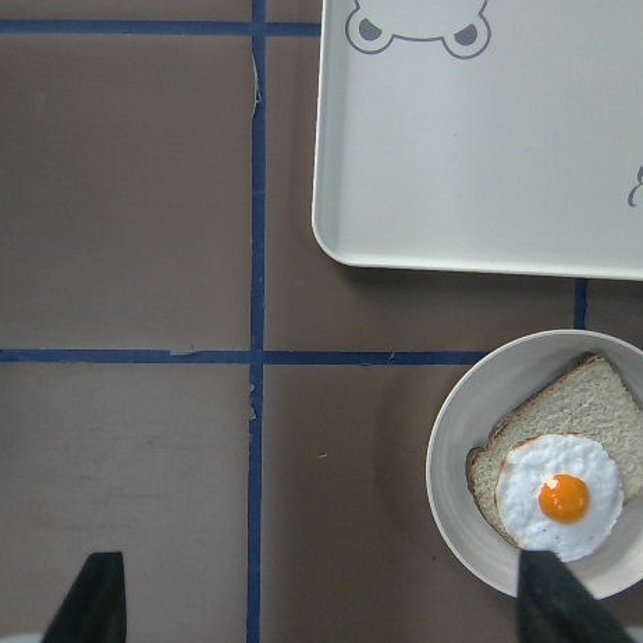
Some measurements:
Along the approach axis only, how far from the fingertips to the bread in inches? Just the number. 11.9
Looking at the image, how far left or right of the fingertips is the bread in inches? right by 8.5
